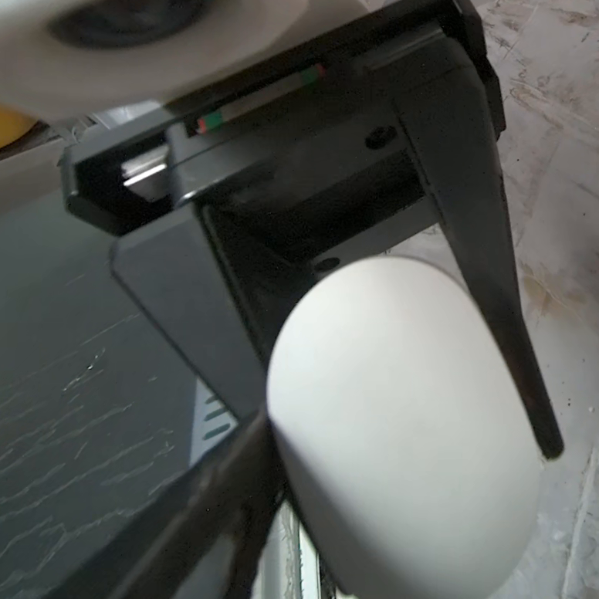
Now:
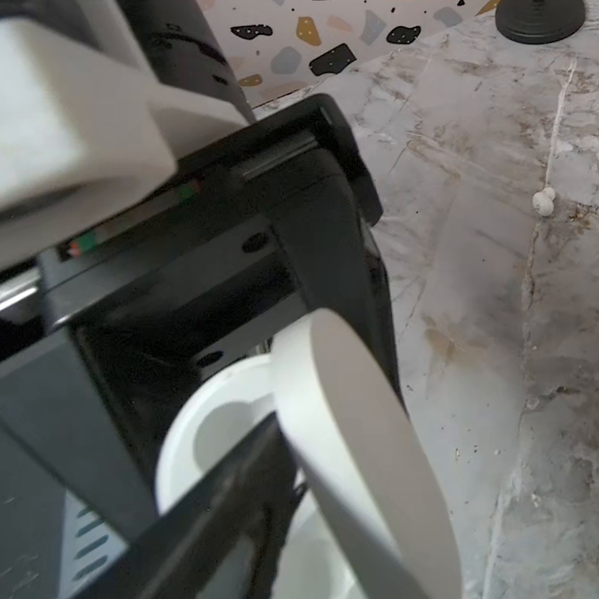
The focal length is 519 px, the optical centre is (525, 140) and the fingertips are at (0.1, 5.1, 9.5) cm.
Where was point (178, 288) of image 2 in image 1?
[301, 178]
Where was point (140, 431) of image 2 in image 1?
[262, 322]
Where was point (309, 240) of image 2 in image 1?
[436, 138]
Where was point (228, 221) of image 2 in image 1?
[355, 107]
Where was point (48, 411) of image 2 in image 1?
[175, 288]
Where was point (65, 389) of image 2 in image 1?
[191, 267]
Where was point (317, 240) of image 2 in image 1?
[445, 139]
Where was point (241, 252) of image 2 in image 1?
[364, 146]
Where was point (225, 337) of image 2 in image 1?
[340, 244]
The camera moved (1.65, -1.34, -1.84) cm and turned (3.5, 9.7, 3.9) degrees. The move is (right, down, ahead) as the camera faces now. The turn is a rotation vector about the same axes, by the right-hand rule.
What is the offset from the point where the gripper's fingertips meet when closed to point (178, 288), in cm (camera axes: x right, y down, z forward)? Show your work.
In image 1: (301, 178)
Lens distortion: small, but non-square pixels can throw off triangulation
Depth ≈ 13.0 cm
Right of the camera ≈ -8.7 cm
Down from the camera ≈ 3.5 cm
Offset = (right, down, depth) − fingertips = (-8.7, 3.5, 13.0) − (0.1, 5.1, 9.5) = (-8.8, -1.6, 3.5) cm
Between the fingers? no
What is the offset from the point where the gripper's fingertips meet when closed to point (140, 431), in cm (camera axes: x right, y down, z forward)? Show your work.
In image 1: (262, 322)
Lens distortion: small, but non-square pixels can throw off triangulation
Depth ≈ 11.5 cm
Right of the camera ≈ -8.6 cm
Down from the camera ≈ 6.0 cm
Offset = (right, down, depth) − fingertips = (-8.6, 6.0, 11.5) − (0.1, 5.1, 9.5) = (-8.7, 0.9, 2.0) cm
Between the fingers? no
